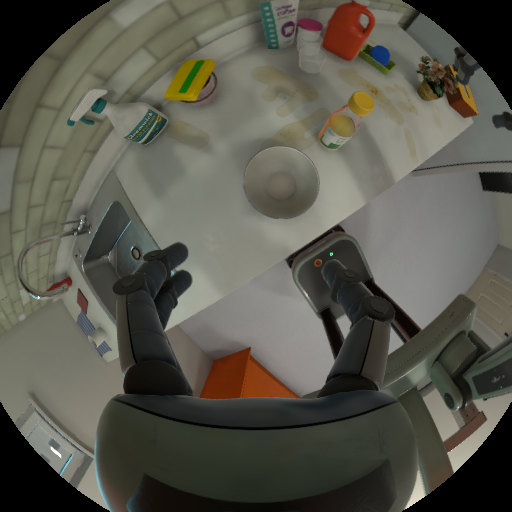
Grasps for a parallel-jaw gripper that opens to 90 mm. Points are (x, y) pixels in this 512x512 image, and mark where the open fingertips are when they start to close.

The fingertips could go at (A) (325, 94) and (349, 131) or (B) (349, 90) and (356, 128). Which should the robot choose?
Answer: B

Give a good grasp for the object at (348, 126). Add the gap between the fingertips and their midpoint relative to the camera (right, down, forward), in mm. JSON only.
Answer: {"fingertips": [[339, 99], [368, 123]], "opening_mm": 59, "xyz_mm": [153, -224, 179]}

